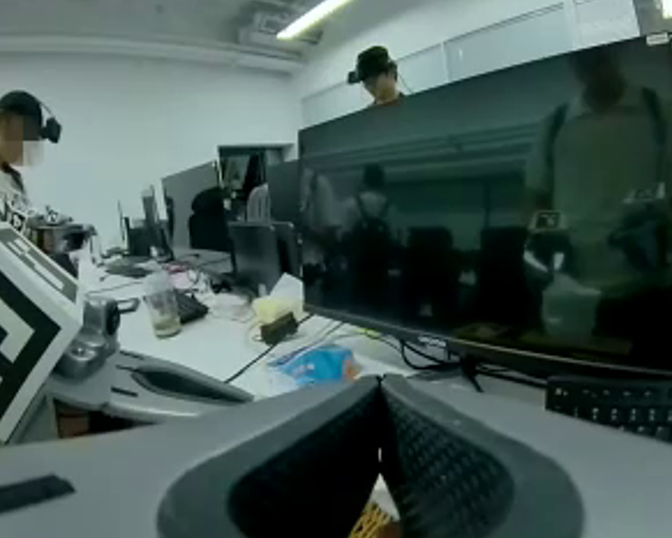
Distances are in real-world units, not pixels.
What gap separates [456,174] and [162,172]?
4.138 m

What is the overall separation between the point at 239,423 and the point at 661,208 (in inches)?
15.13

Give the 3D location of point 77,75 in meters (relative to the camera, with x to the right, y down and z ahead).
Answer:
(-2.922, -1.959, 3.065)

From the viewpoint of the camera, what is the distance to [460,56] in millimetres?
2651

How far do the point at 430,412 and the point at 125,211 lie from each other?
169.70 inches

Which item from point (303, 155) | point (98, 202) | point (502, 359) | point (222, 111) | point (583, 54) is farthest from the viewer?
point (222, 111)

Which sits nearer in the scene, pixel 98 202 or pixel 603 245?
pixel 603 245

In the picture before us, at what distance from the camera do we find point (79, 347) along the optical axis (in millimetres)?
157

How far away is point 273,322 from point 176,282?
84.6 cm

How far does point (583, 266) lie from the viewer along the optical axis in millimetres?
319

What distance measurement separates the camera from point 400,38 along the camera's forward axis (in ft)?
9.947

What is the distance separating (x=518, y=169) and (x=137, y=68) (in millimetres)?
4536

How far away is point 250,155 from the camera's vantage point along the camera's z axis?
4.297 metres

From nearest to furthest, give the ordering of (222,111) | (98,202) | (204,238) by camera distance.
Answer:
(204,238) → (98,202) → (222,111)

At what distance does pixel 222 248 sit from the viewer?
108.0 cm

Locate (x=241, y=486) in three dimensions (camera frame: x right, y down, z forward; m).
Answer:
(-0.018, 0.040, 0.060)

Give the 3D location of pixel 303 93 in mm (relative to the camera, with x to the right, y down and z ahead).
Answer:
(-491, -2355, 4356)

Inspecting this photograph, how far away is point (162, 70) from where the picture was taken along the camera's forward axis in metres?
3.589

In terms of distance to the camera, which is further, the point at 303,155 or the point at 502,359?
the point at 303,155

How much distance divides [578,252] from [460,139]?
0.660 feet

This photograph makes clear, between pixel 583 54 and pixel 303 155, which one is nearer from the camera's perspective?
pixel 583 54

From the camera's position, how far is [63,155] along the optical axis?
3.157m

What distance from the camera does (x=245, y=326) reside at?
0.965 metres
